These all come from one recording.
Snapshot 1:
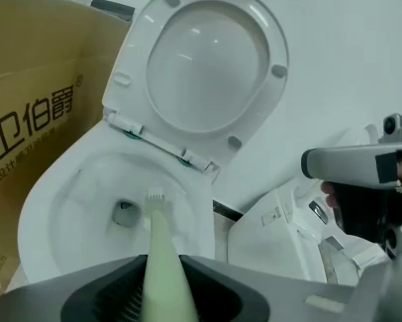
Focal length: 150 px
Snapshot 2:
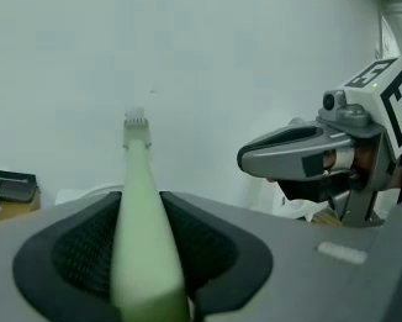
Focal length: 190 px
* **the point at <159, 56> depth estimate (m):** 0.53
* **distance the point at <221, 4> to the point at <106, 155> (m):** 0.70
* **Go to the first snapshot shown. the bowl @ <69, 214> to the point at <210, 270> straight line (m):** 0.29
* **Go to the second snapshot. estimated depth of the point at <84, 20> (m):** 0.37
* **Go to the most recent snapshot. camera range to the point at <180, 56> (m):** 0.57
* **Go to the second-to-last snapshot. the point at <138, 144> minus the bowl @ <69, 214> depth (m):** 0.16
